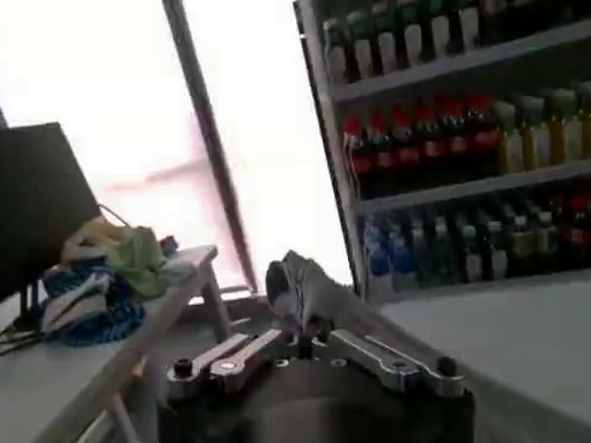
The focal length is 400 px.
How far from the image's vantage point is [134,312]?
709 millimetres

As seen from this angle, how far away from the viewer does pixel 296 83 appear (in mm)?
1841

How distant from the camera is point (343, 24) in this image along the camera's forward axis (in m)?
1.176

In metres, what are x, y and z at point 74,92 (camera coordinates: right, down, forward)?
(-1.194, -0.696, 2.081)

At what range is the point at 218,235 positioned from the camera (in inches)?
86.46

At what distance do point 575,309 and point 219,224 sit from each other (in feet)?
6.115

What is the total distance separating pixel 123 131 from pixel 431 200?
165.8 cm

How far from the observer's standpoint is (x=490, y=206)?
1.393m

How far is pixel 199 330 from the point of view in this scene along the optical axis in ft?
7.416

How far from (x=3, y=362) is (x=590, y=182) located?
163.5 cm

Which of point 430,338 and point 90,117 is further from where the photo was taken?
point 90,117

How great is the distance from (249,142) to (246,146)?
27mm

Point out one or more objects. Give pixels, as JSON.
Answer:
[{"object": "grey shirt", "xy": [305, 283]}]

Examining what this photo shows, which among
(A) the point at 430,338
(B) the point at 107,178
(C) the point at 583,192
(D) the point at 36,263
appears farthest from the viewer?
(B) the point at 107,178

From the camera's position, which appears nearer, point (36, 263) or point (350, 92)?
point (36, 263)

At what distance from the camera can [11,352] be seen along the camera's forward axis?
695 millimetres

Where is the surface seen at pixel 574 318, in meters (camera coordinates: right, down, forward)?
(0.309, 0.108, 0.451)

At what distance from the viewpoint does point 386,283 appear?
133.9 centimetres
